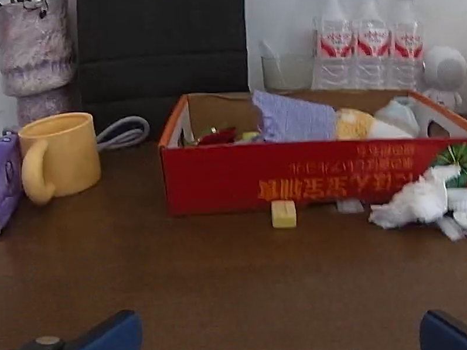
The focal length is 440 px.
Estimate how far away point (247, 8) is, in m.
0.676
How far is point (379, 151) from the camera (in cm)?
40.6
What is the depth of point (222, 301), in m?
0.304
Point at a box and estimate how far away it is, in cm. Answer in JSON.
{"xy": [218, 177], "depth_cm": 40.2}
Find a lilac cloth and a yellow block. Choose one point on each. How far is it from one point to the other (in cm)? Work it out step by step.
Lilac cloth: pixel (289, 119), depth ~ 49.3 cm
Yellow block: pixel (283, 209), depth ~ 40.6 cm
Difference across the image ~ 10.2 cm
Depth difference = 49.3 - 40.6 = 8.7 cm
Total distance = sqrt(difference across the image**2 + depth difference**2) = sqrt(10.2**2 + 8.7**2) = 13.4 cm
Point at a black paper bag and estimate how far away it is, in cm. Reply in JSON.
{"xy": [159, 0], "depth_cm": 55.6}
